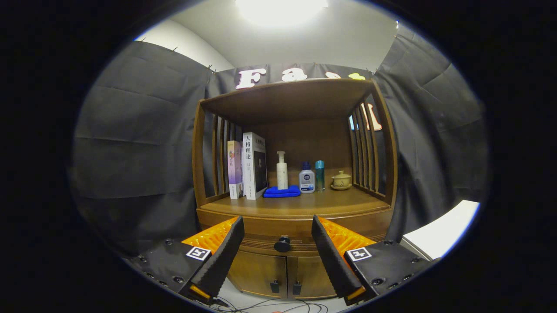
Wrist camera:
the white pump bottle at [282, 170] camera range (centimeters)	56.5
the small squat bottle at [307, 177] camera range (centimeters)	54.2
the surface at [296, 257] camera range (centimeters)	27.9
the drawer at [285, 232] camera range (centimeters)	30.5
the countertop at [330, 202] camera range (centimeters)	39.9
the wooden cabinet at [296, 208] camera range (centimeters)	36.9
